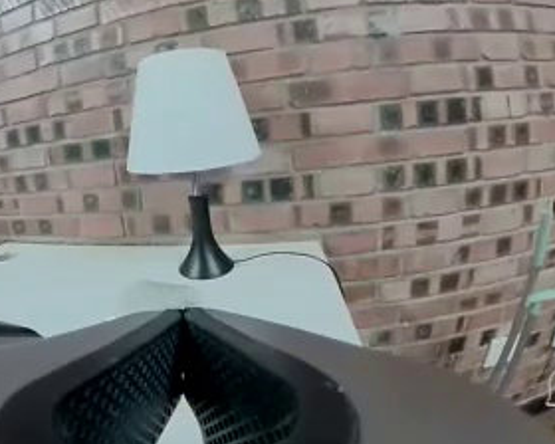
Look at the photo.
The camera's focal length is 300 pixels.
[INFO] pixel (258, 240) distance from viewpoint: 609 millimeters
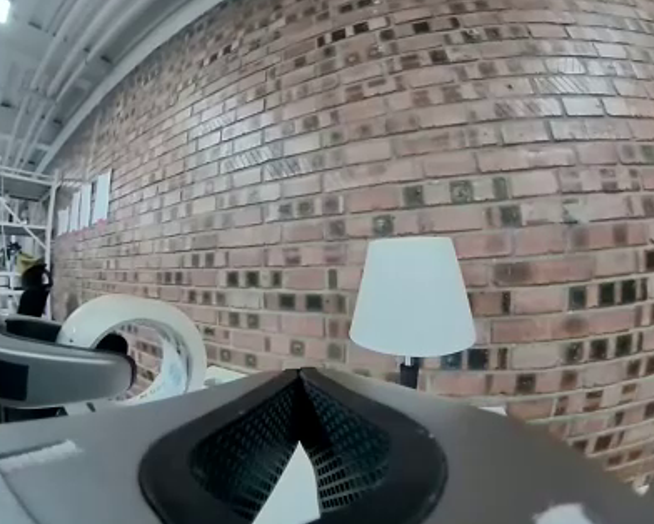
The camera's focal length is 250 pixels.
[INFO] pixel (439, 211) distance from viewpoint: 508 millimeters
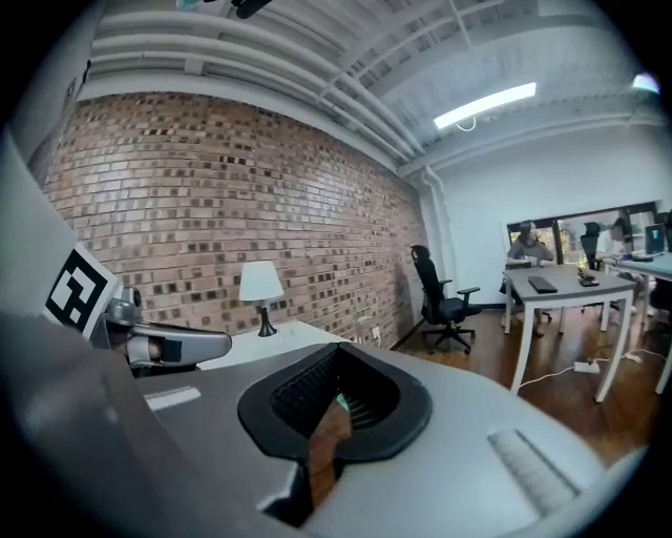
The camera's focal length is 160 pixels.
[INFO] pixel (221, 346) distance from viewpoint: 113 millimeters
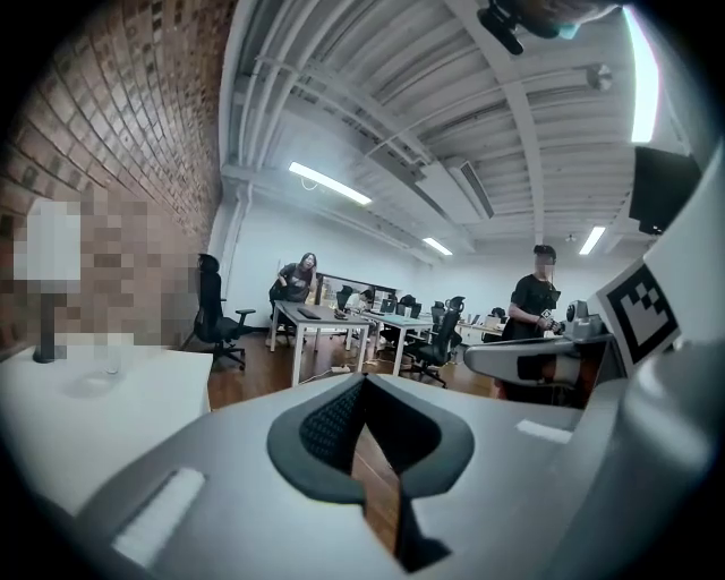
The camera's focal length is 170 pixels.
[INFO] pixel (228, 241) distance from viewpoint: 2194 millimeters
